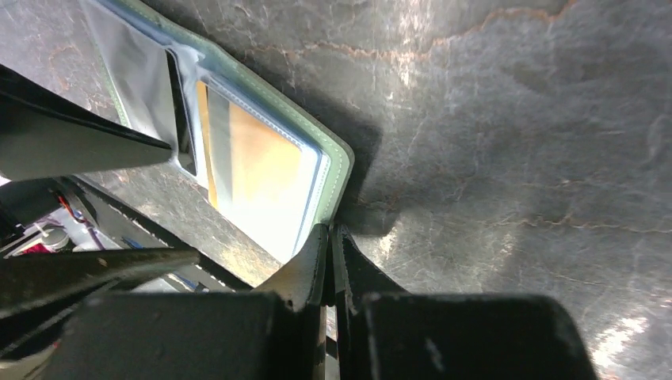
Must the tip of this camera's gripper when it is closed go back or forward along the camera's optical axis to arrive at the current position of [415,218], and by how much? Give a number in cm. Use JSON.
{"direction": "back", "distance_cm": 2.1}

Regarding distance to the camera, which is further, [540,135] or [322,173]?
[322,173]

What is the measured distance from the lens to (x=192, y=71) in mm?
140

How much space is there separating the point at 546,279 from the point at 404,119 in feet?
0.23

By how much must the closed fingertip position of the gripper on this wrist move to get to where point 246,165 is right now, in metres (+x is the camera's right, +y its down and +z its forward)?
(-0.039, -0.029, 0.007)

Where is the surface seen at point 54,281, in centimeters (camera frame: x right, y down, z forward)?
(-9.5, 3.0, 11.5)

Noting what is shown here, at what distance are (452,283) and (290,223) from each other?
7.7cm

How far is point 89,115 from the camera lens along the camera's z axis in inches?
6.18

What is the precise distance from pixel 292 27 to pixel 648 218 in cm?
11.2

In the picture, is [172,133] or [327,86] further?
[172,133]

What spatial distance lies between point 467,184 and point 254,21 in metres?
0.09

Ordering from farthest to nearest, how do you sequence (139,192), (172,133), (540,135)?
(139,192) → (172,133) → (540,135)

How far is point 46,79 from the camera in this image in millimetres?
274

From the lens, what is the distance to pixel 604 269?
9.8cm

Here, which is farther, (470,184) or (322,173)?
(322,173)

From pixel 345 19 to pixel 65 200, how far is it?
569mm

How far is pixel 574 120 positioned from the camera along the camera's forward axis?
8.0 cm

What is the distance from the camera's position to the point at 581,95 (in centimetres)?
7.7

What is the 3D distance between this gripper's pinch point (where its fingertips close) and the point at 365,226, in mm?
15

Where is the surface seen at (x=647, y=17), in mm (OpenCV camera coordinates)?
(59, -33, 64)

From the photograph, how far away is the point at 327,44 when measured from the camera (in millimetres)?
106

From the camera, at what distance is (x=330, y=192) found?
0.13 m

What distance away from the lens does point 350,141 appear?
125 mm

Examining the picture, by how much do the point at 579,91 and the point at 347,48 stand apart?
6.2 centimetres

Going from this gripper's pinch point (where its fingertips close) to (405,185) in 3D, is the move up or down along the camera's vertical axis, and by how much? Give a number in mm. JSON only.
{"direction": "up", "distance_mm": 19}

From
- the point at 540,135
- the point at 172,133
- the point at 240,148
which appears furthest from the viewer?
the point at 172,133

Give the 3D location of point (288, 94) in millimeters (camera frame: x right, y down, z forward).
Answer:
(-18, -37, 129)
